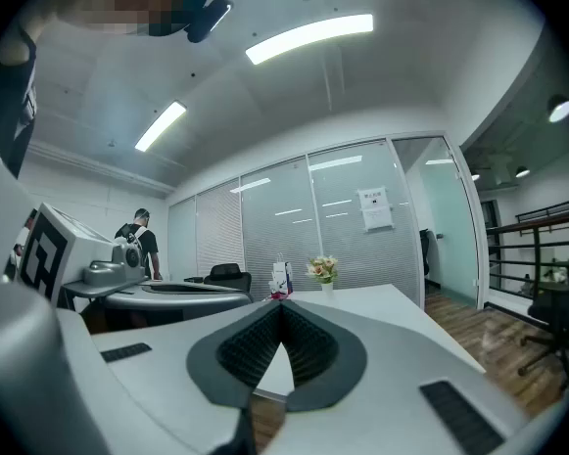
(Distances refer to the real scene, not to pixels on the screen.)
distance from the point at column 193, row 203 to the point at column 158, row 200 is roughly 1.3 metres
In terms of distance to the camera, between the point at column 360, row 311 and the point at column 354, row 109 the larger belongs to the point at column 354, row 109.
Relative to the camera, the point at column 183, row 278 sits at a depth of 2.6 metres.
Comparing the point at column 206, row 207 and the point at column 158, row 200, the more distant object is the point at column 158, row 200.
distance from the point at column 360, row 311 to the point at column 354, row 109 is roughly 2.6 metres
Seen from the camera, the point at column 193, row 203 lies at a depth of 2.7 metres.
